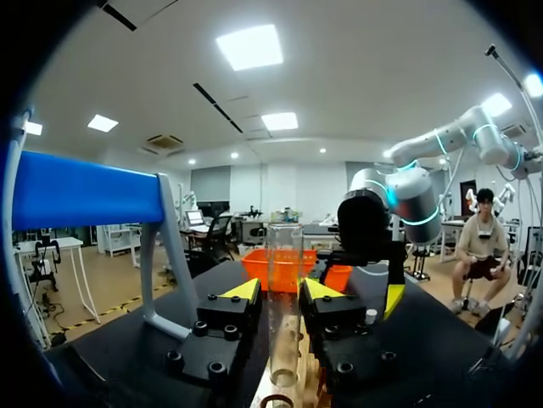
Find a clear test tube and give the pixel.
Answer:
(285,255)

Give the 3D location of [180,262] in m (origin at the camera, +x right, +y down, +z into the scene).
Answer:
(-0.137, 0.067, 0.213)

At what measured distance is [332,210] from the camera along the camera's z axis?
511.6 centimetres

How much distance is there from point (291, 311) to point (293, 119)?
3.345 m

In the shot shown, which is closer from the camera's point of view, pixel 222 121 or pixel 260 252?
pixel 260 252

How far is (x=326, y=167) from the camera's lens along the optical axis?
203.43 inches

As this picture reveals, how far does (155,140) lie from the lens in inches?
121.32

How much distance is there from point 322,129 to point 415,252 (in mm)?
2862

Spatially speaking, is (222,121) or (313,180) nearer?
(222,121)

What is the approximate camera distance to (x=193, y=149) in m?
4.021

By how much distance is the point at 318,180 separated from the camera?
16.997ft

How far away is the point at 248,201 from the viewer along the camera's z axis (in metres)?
5.353

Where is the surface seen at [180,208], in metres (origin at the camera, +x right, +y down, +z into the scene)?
(-1.727, -0.074, 2.772)

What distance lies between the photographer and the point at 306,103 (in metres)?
2.426

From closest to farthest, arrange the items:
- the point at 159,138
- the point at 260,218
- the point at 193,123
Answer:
the point at 193,123 < the point at 159,138 < the point at 260,218

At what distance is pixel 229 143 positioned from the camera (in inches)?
154.65

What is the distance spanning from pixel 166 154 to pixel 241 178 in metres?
2.409

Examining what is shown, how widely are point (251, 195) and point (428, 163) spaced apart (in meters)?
5.750
